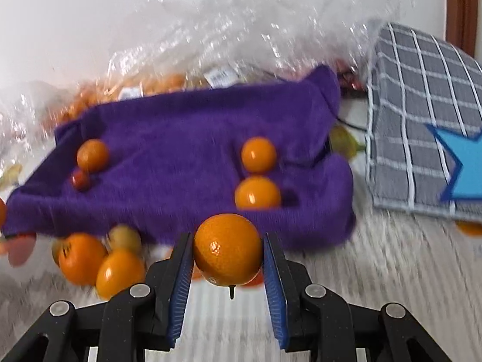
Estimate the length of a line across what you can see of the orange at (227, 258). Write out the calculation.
Real size ≈ 3.1 cm
Edges: (227, 214), (227, 286)
Size in pixels = 286 − 214 = 72 px
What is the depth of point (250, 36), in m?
0.369
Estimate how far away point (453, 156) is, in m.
0.191
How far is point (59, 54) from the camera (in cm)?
47.1
